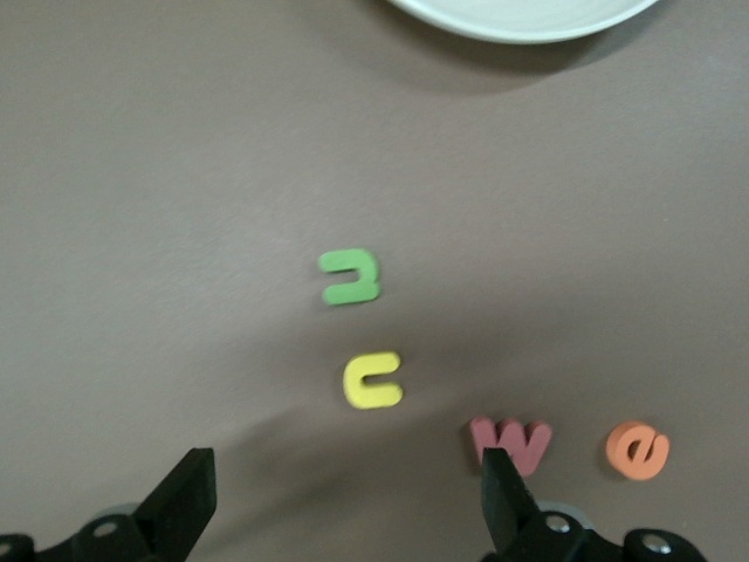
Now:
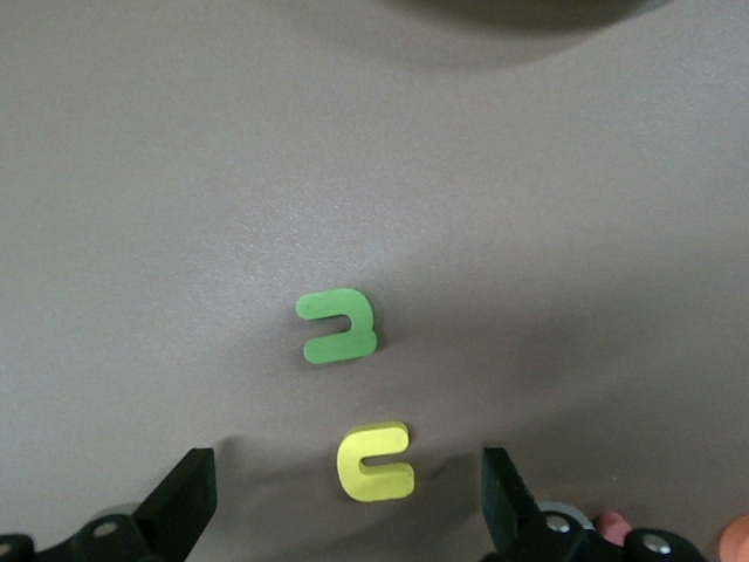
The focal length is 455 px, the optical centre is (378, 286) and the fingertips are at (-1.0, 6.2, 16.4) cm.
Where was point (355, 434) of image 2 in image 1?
[358, 358]
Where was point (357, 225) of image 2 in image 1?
[365, 204]
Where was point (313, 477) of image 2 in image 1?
[323, 391]
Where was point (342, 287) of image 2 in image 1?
[353, 248]
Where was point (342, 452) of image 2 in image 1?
[347, 372]
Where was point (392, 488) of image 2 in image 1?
[384, 399]
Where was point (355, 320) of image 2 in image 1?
[363, 273]
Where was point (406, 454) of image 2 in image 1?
[397, 375]
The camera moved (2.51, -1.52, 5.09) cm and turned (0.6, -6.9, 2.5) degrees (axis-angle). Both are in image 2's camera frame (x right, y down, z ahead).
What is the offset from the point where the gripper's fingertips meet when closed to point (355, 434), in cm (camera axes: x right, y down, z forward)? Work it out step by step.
In image 1: (358, 358)
Lens distortion: small
Without the rotation = (358, 358) rotated by (-0.6, 6.9, -2.5) degrees = (416, 363)
Disparity in y = 363 − 434 = -71 px
Pixels from centre = 363 − 286 = 77 px
Depth = (focal length × move down − pixels from centre × move ahead) ÷ disparity = (455 × (-1.52) − 77 × 5.09) ÷ (-71) = (-691.6 − 391.93) ÷ (-71) = -1083.53 ÷ (-71) = 15.3 cm
Right of the camera = (x − centre x) × depth ÷ focal length = (355 − 378) × 15.3 ÷ 455 = -0.8 cm
Down from the camera = (y − centre y) × depth ÷ focal length = (434 − 286) × 15.3 ÷ 455 = 5.0 cm
From the fingertips = (right, down, depth) − fingertips = (-0.8, 5.0, 15.3) − (-1.0, 6.2, 16.4) = (0.2, -1.2, -1.1) cm
Between the fingers? maybe
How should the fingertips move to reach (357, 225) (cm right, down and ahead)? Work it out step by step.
In image 1: (365, 204)
Lens distortion: small
Without the rotation = (365, 204) rotated by (-0.6, 6.9, -2.5) degrees = (416, 208)
Disparity in x = 416 − 357 = 59 px
Pixels from centre = 416 − 378 = 38 px
Depth = (focal length × move right − pixels from centre × move ahead) ÷ disparity = (455 × 2.51 − 38 × 5.09) ÷ 59 = (1142.05 − 193.42) ÷ 59 = 948.63 ÷ 59 = 16.1 cm
Right of the camera = (x − centre x) × depth ÷ focal length = (357 − 378) × 16.1 ÷ 455 = -0.7 cm
Down from the camera = (y − centre y) × depth ÷ focal length = (225 − 286) × 16.1 ÷ 455 = -2.2 cm
From the fingertips = (right, down, depth) − fingertips = (-0.7, -2.2, 16.1) − (-1.0, 6.2, 16.4) = (0.3, -8.4, -0.3) cm
Between the fingers? no
